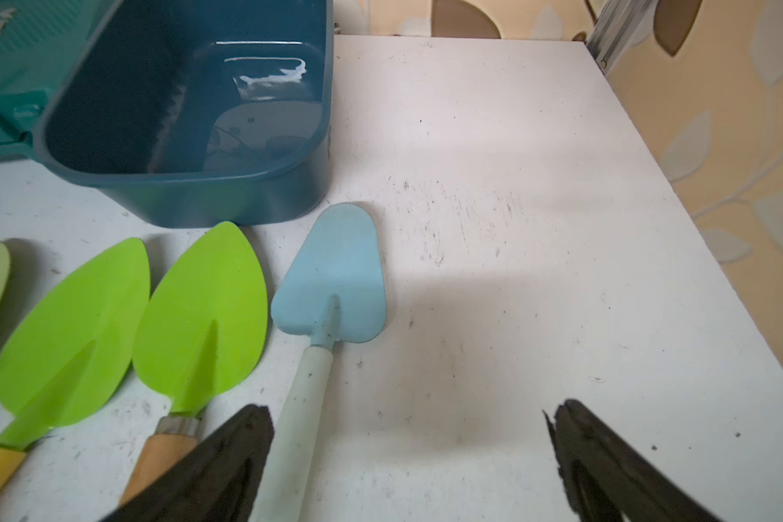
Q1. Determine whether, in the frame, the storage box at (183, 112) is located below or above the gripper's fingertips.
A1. The storage box at (183, 112) appears above the gripper's fingertips in the frame.

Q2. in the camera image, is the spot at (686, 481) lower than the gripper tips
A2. Yes.

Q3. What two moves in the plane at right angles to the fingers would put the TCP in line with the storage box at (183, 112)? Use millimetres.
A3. Jog 209 mm left and 78 mm up.

